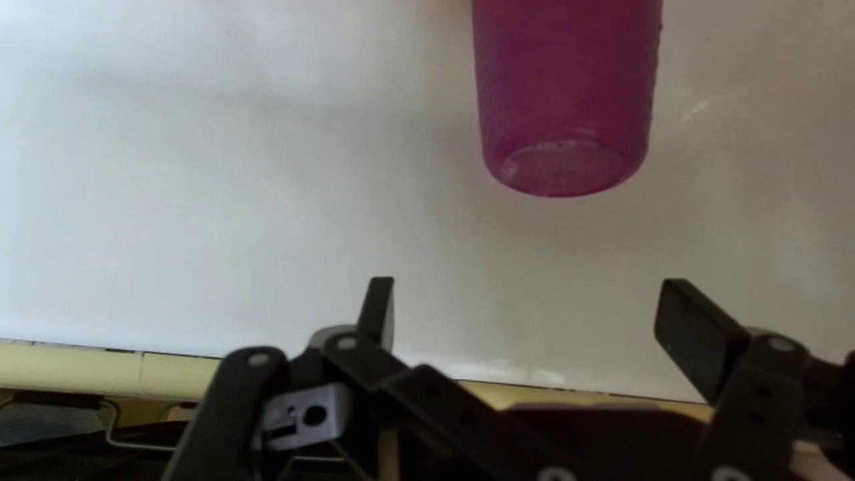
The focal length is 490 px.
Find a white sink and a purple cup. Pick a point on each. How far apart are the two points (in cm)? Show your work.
White sink: at (201, 234), depth ≈ 23.4 cm
Purple cup: at (568, 97), depth ≈ 15.3 cm
Gap in the image plane ≈ 15.8 cm
Depth gap = 23.4 - 15.3 = 8.1 cm
Total distance = √(gap in the image plane² + depth gap²) = √(15.8² + 8.1²) = 17.8 cm
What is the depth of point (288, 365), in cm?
10.9
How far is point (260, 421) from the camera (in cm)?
8.9
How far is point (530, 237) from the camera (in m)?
0.254
